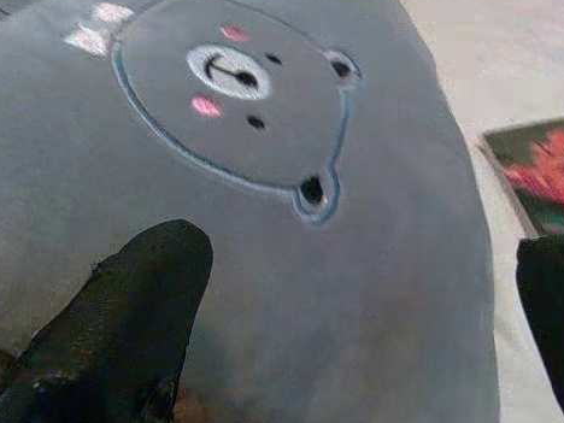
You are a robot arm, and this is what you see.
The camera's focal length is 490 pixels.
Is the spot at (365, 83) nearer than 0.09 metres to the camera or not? no
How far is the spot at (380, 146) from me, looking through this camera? 19.0 centimetres
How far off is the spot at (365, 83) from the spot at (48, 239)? 13.4 centimetres
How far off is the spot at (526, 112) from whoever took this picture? 44.8 centimetres
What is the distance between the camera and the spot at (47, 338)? 6.8 centimetres
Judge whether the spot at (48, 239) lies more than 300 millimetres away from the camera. no
